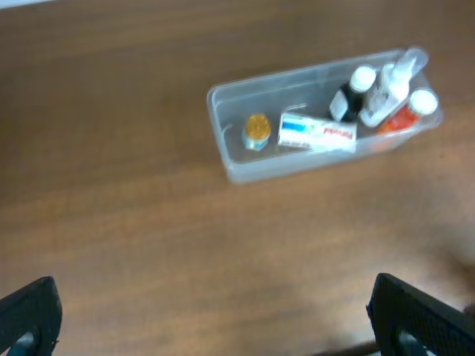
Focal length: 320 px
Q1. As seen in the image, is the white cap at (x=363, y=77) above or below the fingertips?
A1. Above

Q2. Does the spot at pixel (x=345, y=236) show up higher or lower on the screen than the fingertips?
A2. Higher

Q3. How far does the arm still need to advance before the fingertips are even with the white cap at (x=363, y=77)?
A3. 0.394 m

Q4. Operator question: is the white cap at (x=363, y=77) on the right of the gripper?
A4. Yes

